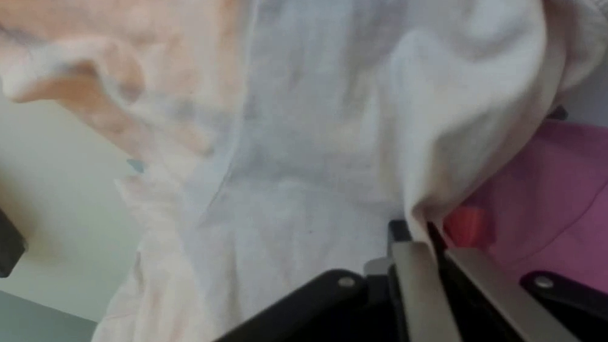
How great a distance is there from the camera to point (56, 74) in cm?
18.7

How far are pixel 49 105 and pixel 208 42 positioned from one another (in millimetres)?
112

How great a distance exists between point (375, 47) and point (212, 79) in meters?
0.062

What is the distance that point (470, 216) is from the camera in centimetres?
19.7

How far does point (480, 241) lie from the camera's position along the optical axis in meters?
0.195

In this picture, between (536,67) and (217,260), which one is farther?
(217,260)

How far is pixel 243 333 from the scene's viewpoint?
9.4 centimetres

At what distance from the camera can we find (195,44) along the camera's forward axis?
16.9 centimetres

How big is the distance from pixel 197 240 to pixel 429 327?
0.127 m

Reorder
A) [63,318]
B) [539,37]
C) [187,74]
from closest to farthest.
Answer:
1. [539,37]
2. [187,74]
3. [63,318]

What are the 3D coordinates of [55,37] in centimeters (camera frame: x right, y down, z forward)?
(-9.8, -5.2, 18.6)

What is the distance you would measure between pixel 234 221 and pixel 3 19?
0.389ft

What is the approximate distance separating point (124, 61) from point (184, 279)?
94 mm

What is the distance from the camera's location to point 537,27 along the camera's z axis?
12.9cm

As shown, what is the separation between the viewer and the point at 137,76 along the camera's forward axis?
0.183 metres

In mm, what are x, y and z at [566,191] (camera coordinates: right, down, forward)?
(115, 9, 189)

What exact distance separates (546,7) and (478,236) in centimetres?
10.0

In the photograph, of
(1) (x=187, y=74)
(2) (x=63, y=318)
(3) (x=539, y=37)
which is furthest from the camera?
(2) (x=63, y=318)

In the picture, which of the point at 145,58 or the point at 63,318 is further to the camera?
the point at 63,318

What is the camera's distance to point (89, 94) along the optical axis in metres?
0.196

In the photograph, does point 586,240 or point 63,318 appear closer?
point 586,240

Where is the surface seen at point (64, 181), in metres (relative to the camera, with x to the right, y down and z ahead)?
(-0.144, 0.007, 0.280)

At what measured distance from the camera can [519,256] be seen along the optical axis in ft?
0.622
